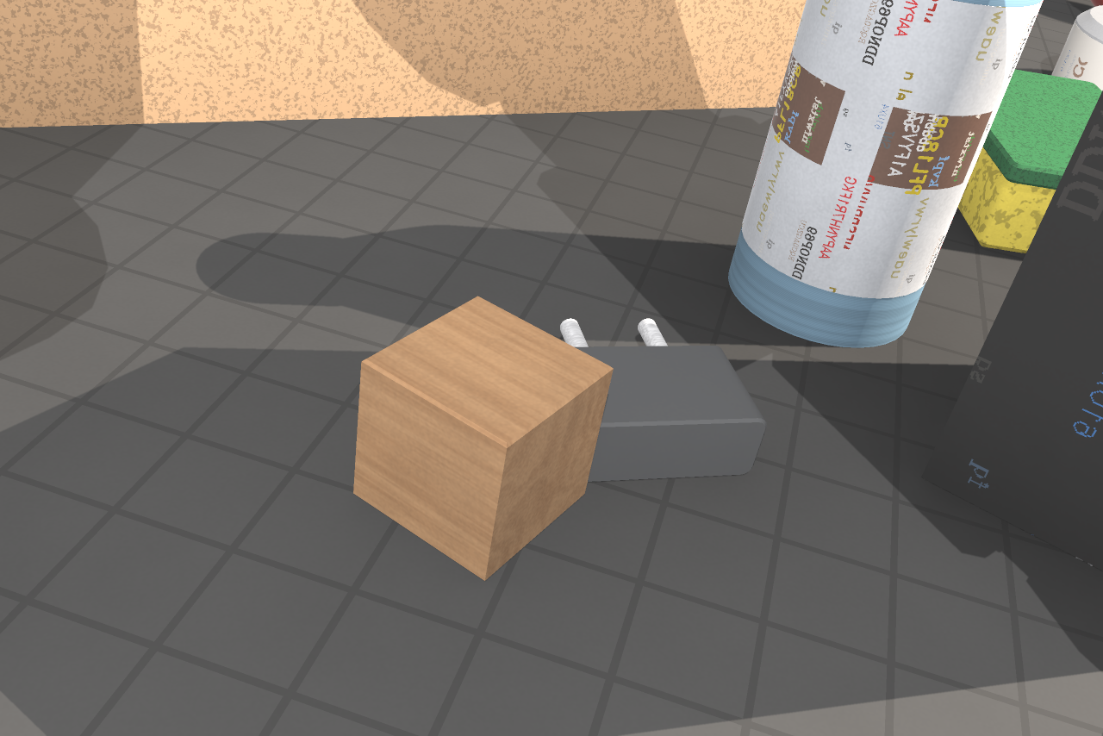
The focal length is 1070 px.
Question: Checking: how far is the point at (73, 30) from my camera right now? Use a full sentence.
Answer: In camera coordinates, the point at (73, 30) has a depth of 0.291m.

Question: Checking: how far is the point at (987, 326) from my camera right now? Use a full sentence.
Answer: In camera coordinates, the point at (987, 326) has a depth of 0.292m.

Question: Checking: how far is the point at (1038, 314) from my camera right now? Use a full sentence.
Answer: In camera coordinates, the point at (1038, 314) has a depth of 0.202m.

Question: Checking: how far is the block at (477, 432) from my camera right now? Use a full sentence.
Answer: In camera coordinates, the block at (477, 432) has a depth of 0.173m.

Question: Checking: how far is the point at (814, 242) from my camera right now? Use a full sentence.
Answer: In camera coordinates, the point at (814, 242) has a depth of 0.258m.

